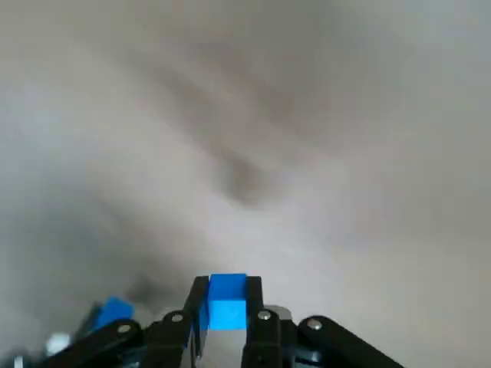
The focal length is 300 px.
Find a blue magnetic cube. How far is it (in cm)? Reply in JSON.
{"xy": [227, 308], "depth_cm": 13.2}
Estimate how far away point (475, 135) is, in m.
0.174
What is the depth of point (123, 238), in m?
0.230
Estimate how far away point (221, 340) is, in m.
0.258
